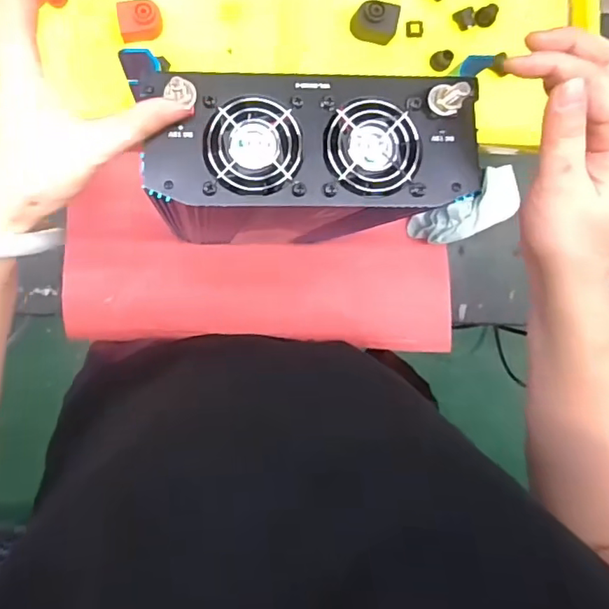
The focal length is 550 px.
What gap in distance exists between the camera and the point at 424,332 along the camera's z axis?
680 mm

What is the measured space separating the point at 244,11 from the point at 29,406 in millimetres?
500

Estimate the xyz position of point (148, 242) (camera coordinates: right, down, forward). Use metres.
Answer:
(-0.182, -0.074, 0.615)

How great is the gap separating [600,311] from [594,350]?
23 millimetres

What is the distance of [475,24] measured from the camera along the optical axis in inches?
21.06

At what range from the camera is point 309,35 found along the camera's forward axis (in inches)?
20.66

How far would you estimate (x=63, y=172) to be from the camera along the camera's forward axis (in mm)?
268

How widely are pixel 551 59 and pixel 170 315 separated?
1.586ft

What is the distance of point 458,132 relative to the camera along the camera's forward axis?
1.050ft

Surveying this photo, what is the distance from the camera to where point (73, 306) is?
61.6 centimetres

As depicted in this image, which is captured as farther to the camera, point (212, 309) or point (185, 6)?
point (212, 309)

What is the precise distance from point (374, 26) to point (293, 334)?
35.6 cm

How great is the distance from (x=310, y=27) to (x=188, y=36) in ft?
0.410

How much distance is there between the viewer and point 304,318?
0.677 metres

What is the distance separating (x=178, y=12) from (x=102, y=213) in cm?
23.4

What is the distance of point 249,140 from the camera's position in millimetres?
299

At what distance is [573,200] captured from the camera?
0.289 meters

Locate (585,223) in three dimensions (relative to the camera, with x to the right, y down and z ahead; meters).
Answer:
(0.137, -0.044, 0.294)

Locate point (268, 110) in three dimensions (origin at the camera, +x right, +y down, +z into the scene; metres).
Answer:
(-0.021, -0.111, 0.299)

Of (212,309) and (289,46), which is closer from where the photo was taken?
(289,46)
